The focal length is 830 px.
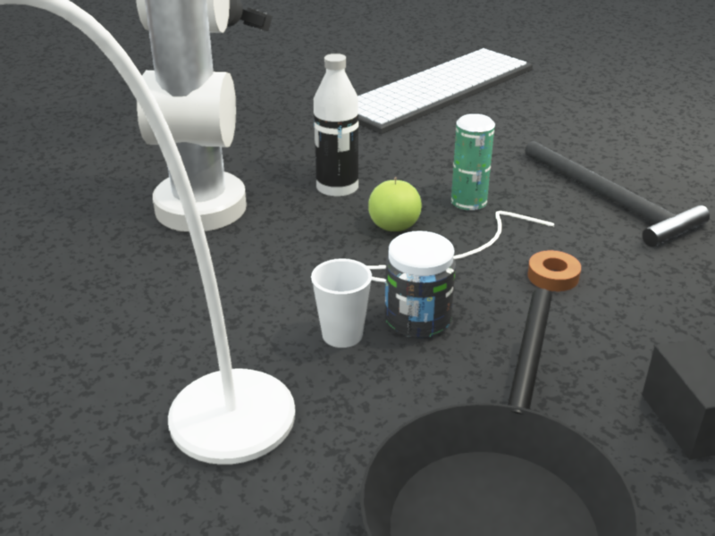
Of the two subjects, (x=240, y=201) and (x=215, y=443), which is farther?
(x=240, y=201)

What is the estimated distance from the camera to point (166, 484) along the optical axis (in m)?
0.79

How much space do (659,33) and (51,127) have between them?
131.3 cm

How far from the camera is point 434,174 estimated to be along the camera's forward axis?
4.288 feet

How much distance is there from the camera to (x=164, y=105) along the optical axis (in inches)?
42.44

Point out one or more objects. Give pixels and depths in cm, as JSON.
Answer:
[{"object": "bottle", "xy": [336, 130], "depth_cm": 119.0}, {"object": "can", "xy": [472, 162], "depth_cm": 116.2}, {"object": "keyboard", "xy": [435, 88], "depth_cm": 155.5}, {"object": "jar", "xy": [419, 284], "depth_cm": 92.1}]

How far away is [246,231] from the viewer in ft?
3.83

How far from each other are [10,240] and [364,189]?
1.688 feet

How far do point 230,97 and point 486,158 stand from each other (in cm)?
36.7

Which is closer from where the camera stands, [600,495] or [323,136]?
[600,495]

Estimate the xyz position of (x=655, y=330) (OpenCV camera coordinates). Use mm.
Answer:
(355, 74, 984)

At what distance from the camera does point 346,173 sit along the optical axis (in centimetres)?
123.3

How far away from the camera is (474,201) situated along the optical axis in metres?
1.20

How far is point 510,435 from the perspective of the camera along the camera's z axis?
81.5 centimetres

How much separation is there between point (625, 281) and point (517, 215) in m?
0.20

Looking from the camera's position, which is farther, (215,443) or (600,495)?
(215,443)

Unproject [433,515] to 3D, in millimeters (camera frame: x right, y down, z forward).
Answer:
(69, 227, 756)

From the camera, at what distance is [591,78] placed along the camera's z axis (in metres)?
1.64
